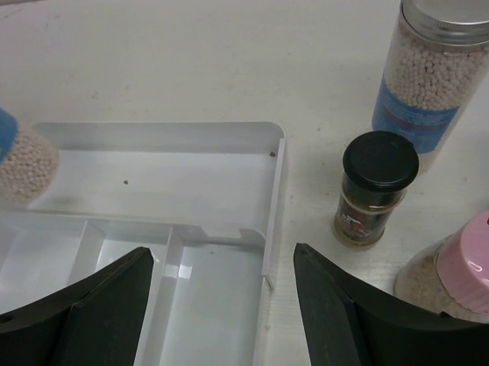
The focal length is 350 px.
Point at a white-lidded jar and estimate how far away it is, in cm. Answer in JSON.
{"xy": [449, 38], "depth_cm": 17.7}
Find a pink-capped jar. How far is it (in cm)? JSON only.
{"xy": [458, 278], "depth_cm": 16.8}
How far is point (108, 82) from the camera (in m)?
0.425
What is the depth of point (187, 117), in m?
0.374
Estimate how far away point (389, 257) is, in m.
0.271
